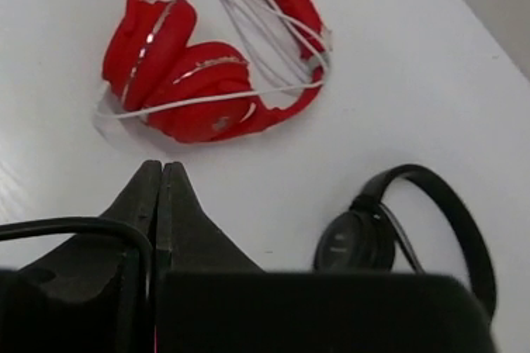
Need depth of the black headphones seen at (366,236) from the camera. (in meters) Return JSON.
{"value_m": 0.410}
